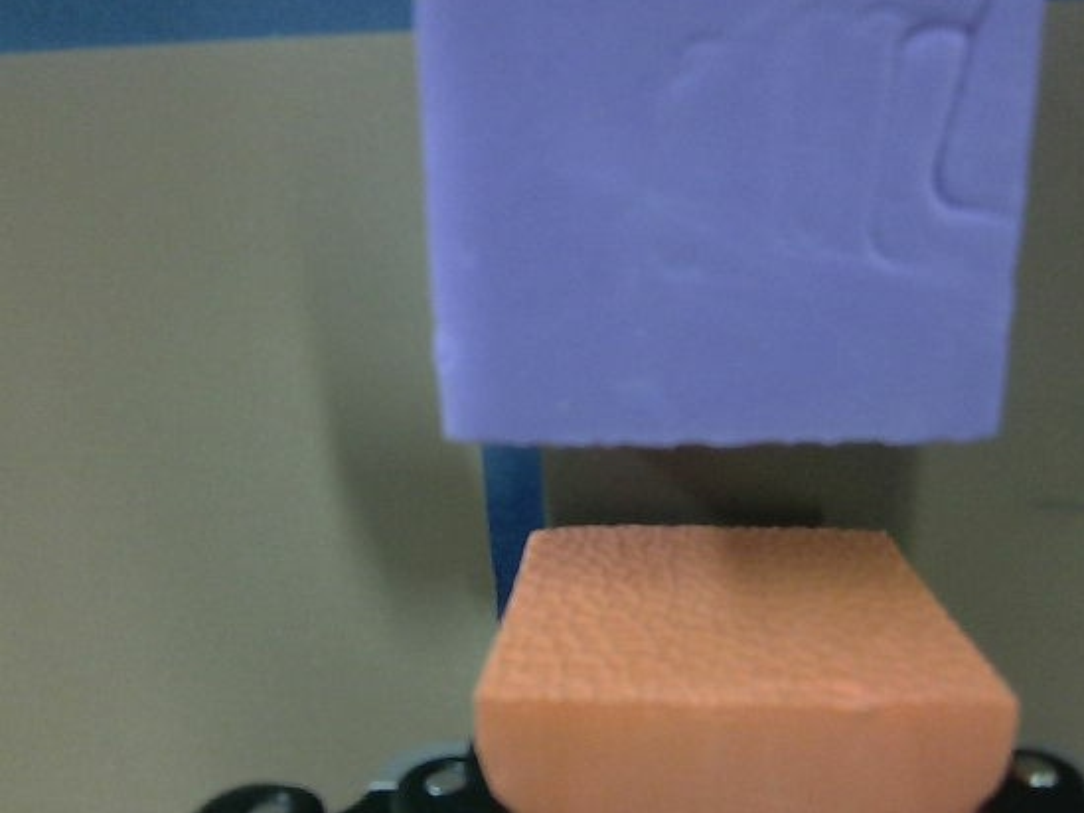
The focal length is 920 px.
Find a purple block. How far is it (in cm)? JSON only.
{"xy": [725, 214], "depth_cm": 9.0}
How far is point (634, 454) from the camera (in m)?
0.16
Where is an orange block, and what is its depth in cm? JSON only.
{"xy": [747, 740], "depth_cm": 10.3}
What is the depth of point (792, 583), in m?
0.13
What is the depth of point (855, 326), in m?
0.09
